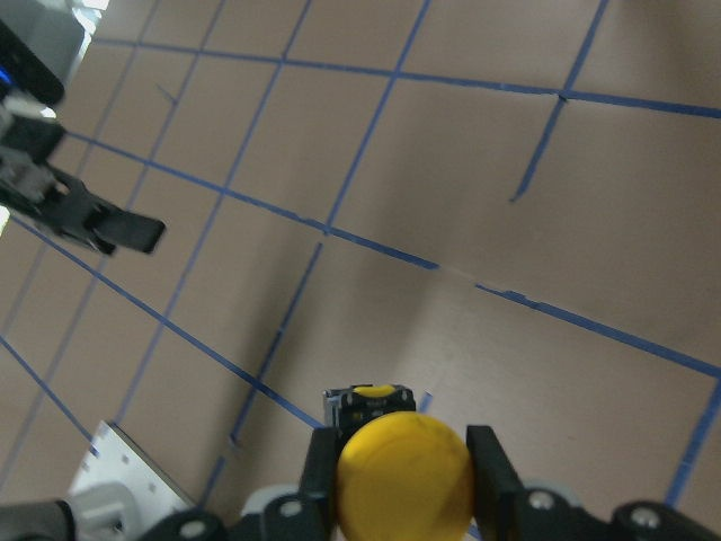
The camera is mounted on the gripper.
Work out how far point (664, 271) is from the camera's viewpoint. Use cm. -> 50.2 centimetres
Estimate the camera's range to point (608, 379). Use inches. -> 19.8 inches
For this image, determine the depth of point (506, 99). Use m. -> 0.637 metres
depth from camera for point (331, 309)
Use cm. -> 69.6 centimetres
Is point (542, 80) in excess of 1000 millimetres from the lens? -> no
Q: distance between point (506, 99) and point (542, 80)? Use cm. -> 4.5 centimetres
